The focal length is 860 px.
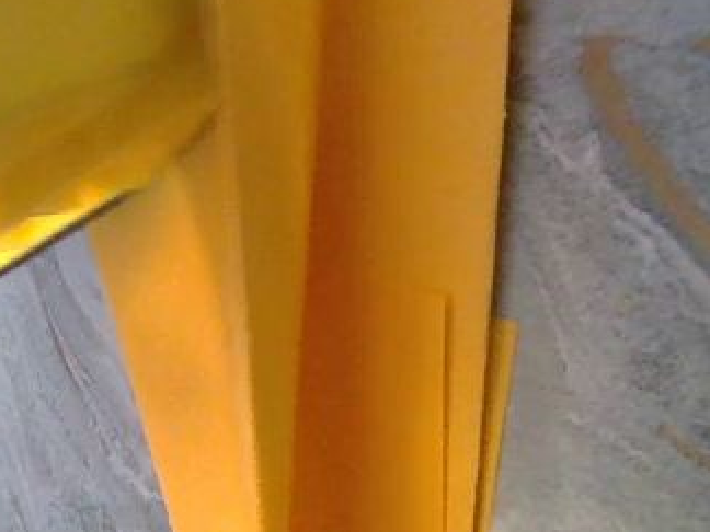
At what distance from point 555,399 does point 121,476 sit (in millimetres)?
97

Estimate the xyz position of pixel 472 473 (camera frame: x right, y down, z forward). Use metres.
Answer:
(0.011, 0.019, 0.079)

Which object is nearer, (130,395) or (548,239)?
(548,239)

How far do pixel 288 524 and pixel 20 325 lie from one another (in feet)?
0.387

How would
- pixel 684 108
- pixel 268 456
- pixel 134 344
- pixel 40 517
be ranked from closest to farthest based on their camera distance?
pixel 684 108
pixel 268 456
pixel 134 344
pixel 40 517

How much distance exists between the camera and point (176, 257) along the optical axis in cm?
11.8

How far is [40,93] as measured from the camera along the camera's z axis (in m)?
0.067

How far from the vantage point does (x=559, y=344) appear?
7.2cm

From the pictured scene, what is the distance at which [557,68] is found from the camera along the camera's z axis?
0.235ft

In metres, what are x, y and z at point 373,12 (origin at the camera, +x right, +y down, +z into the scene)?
(0.001, -0.024, 0.083)

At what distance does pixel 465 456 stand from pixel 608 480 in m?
0.014

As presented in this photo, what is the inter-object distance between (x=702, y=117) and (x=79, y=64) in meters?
0.047

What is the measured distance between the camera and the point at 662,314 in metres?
0.065

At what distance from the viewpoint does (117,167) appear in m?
0.100

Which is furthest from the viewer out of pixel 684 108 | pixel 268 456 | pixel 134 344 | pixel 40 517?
pixel 40 517

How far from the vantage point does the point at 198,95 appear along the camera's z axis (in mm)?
92

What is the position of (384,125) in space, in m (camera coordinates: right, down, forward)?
(0.003, -0.013, 0.083)

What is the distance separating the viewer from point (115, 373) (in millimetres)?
145

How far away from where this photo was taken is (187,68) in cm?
8.5

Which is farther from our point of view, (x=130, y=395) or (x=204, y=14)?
(x=130, y=395)

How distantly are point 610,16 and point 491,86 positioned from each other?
1.1cm
